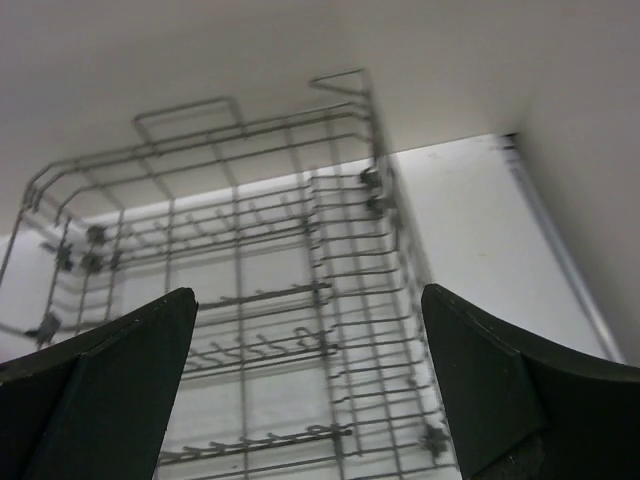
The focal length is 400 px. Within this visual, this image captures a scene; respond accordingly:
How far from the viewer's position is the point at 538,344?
8.7cm

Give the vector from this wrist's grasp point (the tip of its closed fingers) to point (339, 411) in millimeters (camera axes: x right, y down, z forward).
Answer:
(27, 192, 344)

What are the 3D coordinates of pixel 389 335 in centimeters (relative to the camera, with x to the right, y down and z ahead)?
(9.1, 12.4, 53.1)

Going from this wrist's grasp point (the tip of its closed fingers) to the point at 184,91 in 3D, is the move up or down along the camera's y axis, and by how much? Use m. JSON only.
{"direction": "up", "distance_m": 0.215}

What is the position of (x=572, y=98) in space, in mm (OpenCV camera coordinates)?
(337, -195, 526)

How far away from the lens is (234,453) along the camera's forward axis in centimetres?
48.3

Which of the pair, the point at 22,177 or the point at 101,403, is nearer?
the point at 101,403

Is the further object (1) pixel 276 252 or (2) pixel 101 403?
(1) pixel 276 252

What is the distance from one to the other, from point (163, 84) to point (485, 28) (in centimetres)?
41.6

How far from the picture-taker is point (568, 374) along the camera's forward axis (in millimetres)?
64

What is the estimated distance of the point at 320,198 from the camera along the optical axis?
647 mm

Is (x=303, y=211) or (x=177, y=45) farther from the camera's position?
(x=303, y=211)

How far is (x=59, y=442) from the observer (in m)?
0.07

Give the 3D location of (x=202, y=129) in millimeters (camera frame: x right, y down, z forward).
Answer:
(-171, -162, 563)

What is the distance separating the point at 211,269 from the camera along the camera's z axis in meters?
0.61

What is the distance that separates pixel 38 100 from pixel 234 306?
36.3cm

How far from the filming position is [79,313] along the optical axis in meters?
0.59

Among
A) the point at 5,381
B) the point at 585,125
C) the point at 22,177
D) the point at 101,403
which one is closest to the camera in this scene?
the point at 5,381

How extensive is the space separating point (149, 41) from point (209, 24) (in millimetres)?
72

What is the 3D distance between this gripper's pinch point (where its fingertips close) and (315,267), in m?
0.44

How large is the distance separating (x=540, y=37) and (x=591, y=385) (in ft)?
2.00

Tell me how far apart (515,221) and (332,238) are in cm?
27.7

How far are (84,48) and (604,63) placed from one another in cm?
60.3

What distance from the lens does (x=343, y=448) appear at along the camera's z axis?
473mm

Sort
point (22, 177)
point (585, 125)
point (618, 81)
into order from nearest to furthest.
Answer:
point (618, 81) < point (585, 125) < point (22, 177)

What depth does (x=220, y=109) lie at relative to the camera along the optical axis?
1.770 feet

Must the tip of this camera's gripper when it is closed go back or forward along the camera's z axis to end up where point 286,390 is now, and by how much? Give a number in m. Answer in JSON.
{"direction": "forward", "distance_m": 0.364}
